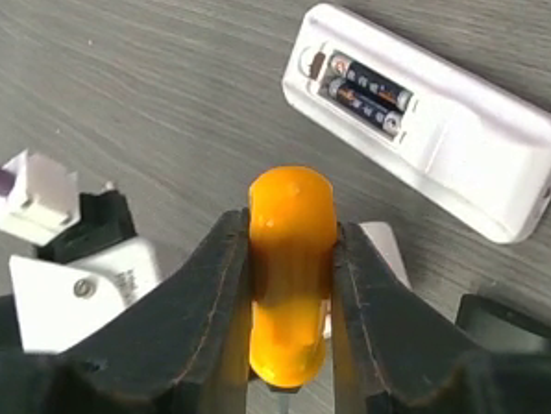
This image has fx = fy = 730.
From where the picture was taken, the screwdriver at (289, 257) is about thirteen centimetres away.
Of the spot at (383, 52) and the spot at (211, 152), the one in front from the camera's view is the spot at (383, 52).
In terms of distance to the camera, between the spot at (363, 257) and the spot at (465, 141) the larger belongs to the spot at (465, 141).
The screwdriver at (289, 257) and the spot at (285, 372) are three centimetres apart.
Out of the spot at (448, 263) and the spot at (285, 372), closest to the camera is the spot at (285, 372).
The camera is separated from the spot at (300, 344) by fourteen centimetres.
